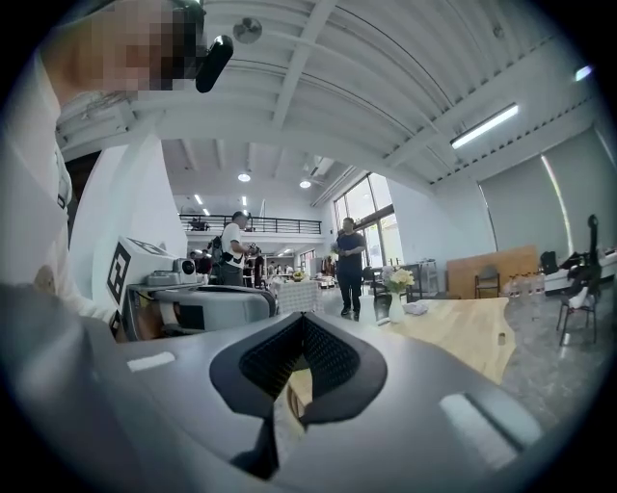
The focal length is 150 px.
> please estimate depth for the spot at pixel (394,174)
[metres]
2.29
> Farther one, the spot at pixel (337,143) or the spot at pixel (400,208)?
spot at pixel (400,208)
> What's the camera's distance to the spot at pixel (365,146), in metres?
1.97
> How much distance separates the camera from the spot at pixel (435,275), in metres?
2.67
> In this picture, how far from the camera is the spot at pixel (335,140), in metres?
1.79
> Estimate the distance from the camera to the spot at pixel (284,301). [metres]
2.12
